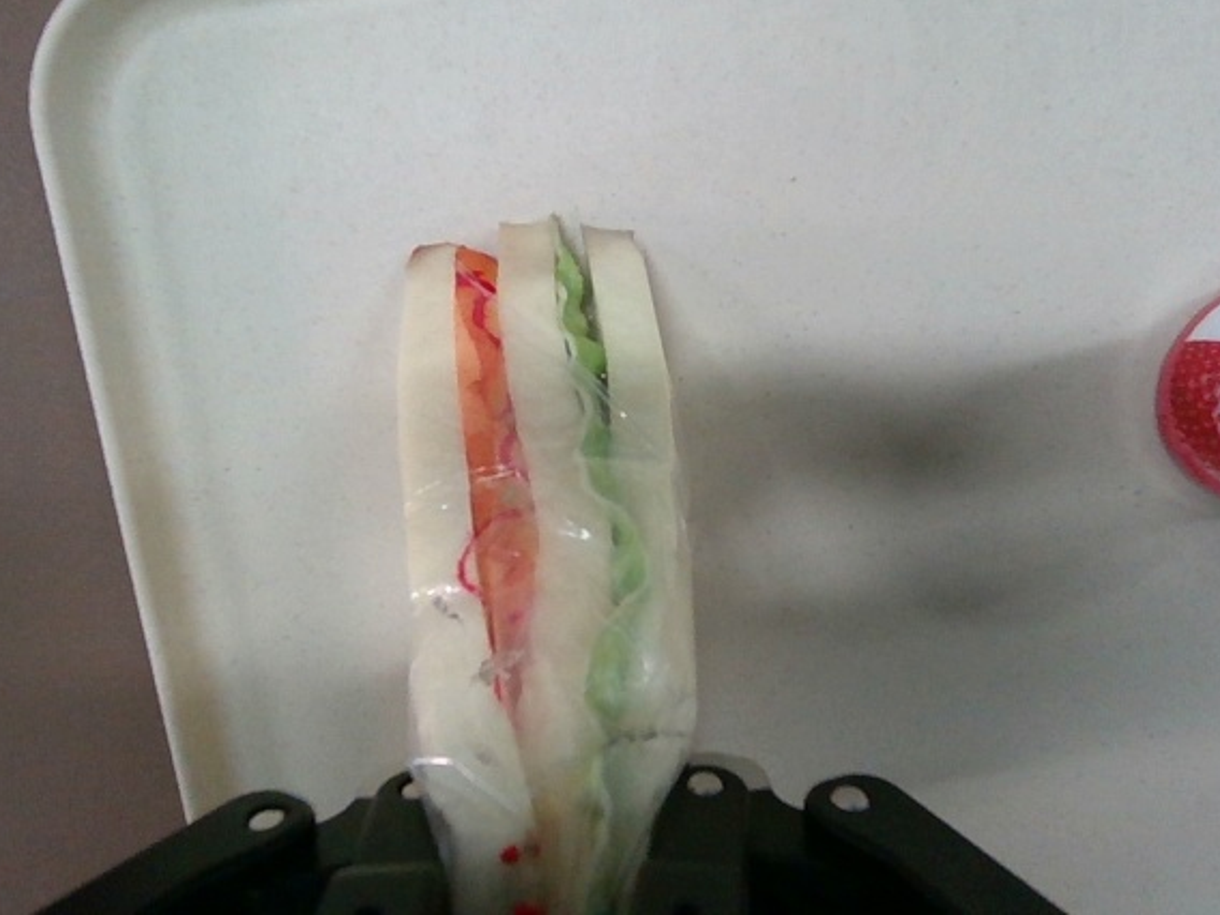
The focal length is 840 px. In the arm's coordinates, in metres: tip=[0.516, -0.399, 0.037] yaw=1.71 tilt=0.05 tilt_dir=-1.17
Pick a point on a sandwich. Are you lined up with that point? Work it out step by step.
Sandwich: pixel (555, 843)
Spot straight below the gripper: (578, 611)
Error right in the picture ~ 0.005 m, after correcting for the viewing angle (in raw pixels, the point is left of the landing spot)
Error up in the picture ~ 0.010 m, after correcting for the viewing angle (in raw pixels, the point is below the landing spot)
Picture right, in the arm's axes = (cos(yaw), sin(yaw)) = (cos(1.71), sin(1.71)) = (-0.139, 0.990)
Picture up, in the arm's axes = (-sin(yaw), cos(yaw)) = (-0.990, -0.139)
Move = error right * picture right + error up * picture up = 0.005 * (-0.139, 0.990) + 0.010 * (-0.990, -0.139) = (-0.011, 0.004) m
Target = tip + move = (0.516, -0.399) + (-0.011, 0.004) = (0.505, -0.395) m
Distance to move = sqrt((-0.011)**2 + 0.004**2) = 0.012 m
Lined up (within 0.02 m)? 0.012 < 0.02, so yes
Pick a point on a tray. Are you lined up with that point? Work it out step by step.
Tray: pixel (898, 142)
Spot straight below the gripper: (578, 611)
Error right in the picture ~ 0.069 m
Error up in the picture ~ 0.104 m
Picture right, in the arm's axes = (cos(yaw), sin(yaw)) = (cos(1.71), sin(1.71)) = (-0.139, 0.990)
Picture up, in the arm's axes = (-sin(yaw), cos(yaw)) = (-0.990, -0.139)
Move = error right * picture right + error up * picture up = 0.069 * (-0.139, 0.990) + 0.104 * (-0.990, -0.139) = (-0.113, 0.054) m
Target = tip + move = (0.516, -0.399) + (-0.113, 0.054) = (0.403, -0.345) m
Distance to move = sqrt((-0.113)**2 + 0.054**2) = 0.125 m
Lined up (within 0.02 m)? 0.125 >= 0.02, so no
